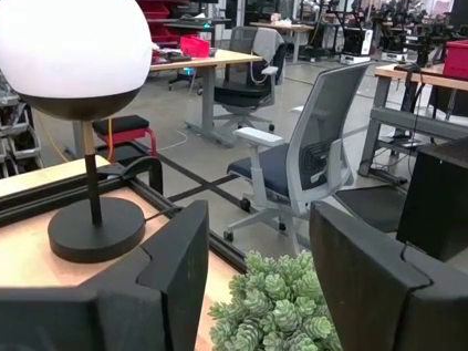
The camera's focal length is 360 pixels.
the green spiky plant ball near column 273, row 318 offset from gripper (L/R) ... right 3.2 cm
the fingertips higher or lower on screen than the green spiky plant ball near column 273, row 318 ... higher
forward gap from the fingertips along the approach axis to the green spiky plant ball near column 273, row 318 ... 13.3 cm
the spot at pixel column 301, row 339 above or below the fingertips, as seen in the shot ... below
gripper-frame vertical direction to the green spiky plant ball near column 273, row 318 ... down
